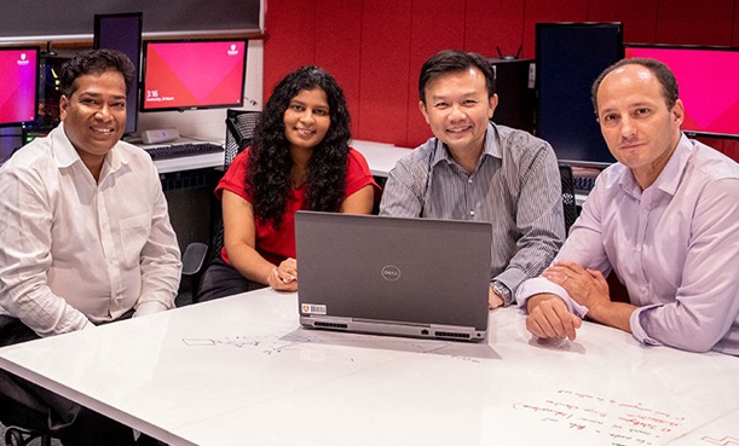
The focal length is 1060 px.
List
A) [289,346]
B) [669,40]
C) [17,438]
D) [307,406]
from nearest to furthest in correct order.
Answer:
[307,406] → [289,346] → [17,438] → [669,40]

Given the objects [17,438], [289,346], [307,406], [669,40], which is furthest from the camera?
[669,40]

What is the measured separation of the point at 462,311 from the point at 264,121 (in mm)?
1311

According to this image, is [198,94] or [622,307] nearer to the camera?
[622,307]

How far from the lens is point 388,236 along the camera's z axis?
7.82 feet

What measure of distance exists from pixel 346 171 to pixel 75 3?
7.96ft

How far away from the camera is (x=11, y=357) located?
2306mm

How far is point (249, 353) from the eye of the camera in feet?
7.74

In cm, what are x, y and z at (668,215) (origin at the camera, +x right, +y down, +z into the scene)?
(72, -2, 255)

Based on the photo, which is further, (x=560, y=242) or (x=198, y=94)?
(x=198, y=94)

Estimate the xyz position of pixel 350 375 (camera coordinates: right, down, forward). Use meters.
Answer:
(-0.04, 0.32, 2.24)

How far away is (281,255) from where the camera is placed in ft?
11.4

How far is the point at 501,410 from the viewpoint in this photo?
204 centimetres

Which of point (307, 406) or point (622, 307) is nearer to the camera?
point (307, 406)

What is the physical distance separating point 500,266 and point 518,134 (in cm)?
40

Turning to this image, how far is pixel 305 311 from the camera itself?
8.35 feet

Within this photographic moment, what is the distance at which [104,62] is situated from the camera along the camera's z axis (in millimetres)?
3022

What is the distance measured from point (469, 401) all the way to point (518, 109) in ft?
9.43

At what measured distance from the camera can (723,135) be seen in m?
4.45

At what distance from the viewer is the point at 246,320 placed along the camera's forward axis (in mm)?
2621

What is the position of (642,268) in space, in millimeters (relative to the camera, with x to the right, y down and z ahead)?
(679, 114, 2640)

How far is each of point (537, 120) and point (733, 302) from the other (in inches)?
94.9

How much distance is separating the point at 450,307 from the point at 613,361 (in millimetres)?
382
